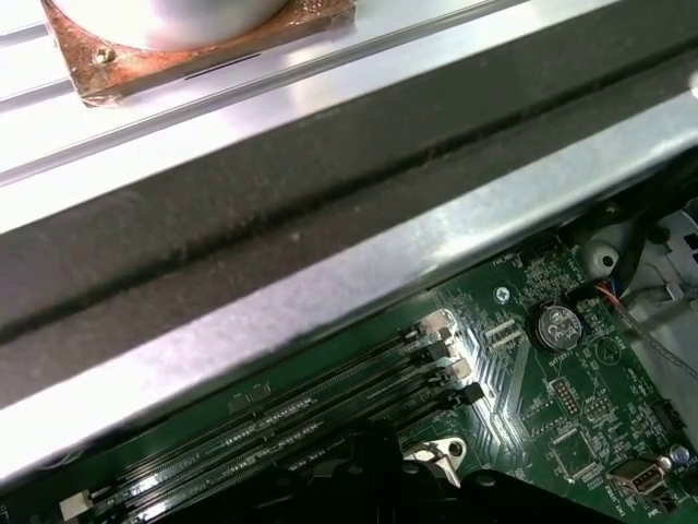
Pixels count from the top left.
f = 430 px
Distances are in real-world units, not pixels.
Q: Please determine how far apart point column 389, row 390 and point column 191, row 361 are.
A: Estimated: 6.0 inches.
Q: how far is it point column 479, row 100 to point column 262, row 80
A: It's about 8.9 inches.
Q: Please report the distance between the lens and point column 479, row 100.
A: Around 1.7 inches.
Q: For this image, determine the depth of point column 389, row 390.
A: Looks like 7.0 inches.
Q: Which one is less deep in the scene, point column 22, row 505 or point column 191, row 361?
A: Point column 191, row 361, I think.
